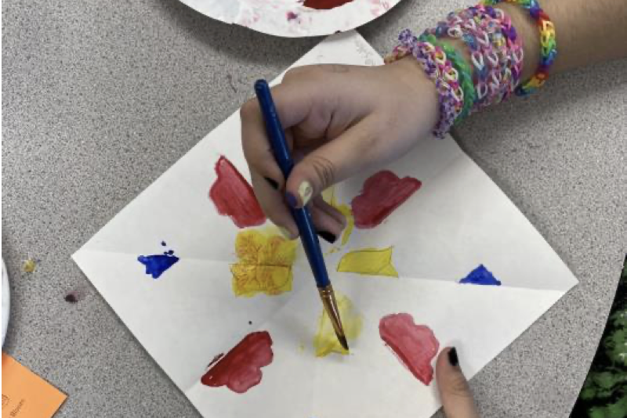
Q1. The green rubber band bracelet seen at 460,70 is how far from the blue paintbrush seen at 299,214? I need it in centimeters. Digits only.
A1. 13.2

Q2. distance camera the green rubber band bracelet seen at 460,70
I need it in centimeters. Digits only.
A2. 50.1

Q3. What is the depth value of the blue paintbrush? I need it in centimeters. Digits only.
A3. 46.7

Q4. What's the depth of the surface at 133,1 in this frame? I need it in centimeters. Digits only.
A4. 54.0

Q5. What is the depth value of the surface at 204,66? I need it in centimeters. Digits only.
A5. 53.7

